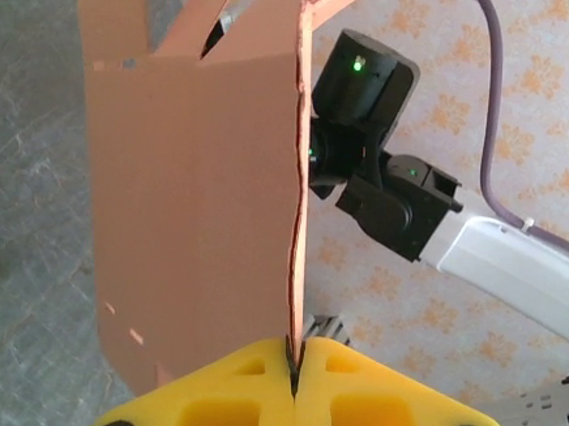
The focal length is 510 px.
If I'm looking through this camera, how far away is the spot at pixel (430, 185)? In centimetres, please. -> roughly 38.7 centimetres
What's the camera's distance to the spot at pixel (546, 61)? In centimetres, please. -> roughly 61.9 centimetres
Guess how far the spot at pixel (35, 262) is from the lens. In centimetres, please. -> roughly 42.7 centimetres
Tell me how far into the scene the spot at pixel (232, 360) sits, measured from the camera. In centimetres, please. -> roughly 8.2 centimetres
Is the spot at pixel (108, 392) or is the spot at pixel (311, 261) the farther one from the camera? -> the spot at pixel (311, 261)
In this picture, how far from the camera is the spot at pixel (496, 412)? In centimetres, please. -> roughly 46.4 centimetres
